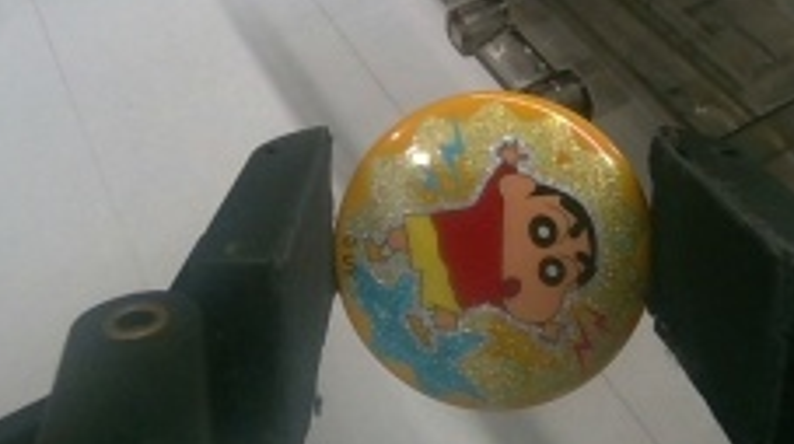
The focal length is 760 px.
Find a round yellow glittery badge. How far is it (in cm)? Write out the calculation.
Position in the image: (491, 232)
Edge pixels: (493, 92), (493, 407)
Size in pixels = 407 - 92 = 315 px
Real size ≈ 3.6 cm
Distance from the camera = focal length * real size / size in pixels = 760 * 3.6 / 315 = 8.7 cm
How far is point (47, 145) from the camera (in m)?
0.237
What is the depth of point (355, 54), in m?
0.265
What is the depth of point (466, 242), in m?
0.085
